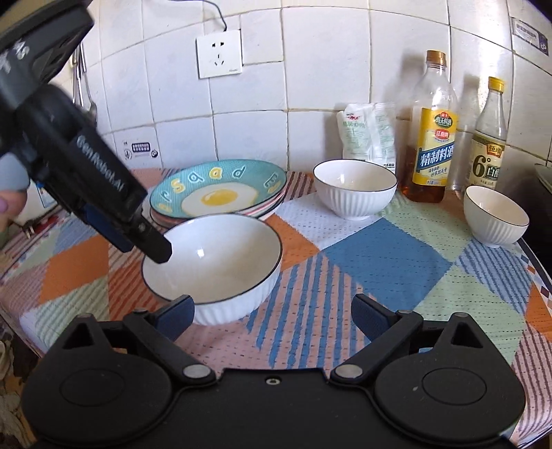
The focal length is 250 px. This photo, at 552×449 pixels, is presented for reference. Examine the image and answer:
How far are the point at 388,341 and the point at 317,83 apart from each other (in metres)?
0.440

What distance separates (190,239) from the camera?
0.798 ft

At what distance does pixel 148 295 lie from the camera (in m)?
0.248

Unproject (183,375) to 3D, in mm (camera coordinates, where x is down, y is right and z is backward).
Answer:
(34, -22, -54)

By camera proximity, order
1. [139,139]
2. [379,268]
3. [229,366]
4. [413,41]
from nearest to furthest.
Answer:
[229,366] → [379,268] → [413,41] → [139,139]

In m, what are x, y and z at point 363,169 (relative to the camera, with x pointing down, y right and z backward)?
(-0.106, 0.141, -0.370)

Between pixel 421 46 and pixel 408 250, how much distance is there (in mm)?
354

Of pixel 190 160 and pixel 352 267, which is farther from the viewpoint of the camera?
pixel 190 160

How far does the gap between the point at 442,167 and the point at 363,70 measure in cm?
21.1

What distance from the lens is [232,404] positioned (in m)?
0.046

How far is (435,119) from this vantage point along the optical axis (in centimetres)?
30.2

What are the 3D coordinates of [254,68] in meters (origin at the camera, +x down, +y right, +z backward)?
(-0.307, -0.033, -0.390)

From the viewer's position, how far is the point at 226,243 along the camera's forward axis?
0.249 metres

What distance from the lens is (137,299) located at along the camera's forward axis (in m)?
0.243

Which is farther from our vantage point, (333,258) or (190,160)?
(190,160)

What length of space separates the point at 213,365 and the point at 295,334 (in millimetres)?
74

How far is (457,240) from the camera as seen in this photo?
295 millimetres

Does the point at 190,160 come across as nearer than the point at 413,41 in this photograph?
No

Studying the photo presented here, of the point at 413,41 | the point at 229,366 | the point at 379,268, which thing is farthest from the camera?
the point at 413,41

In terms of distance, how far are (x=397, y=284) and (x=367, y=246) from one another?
0.224 ft

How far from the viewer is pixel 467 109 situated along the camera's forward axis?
12.78 inches

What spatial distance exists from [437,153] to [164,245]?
0.405m

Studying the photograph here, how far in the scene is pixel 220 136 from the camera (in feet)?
1.598
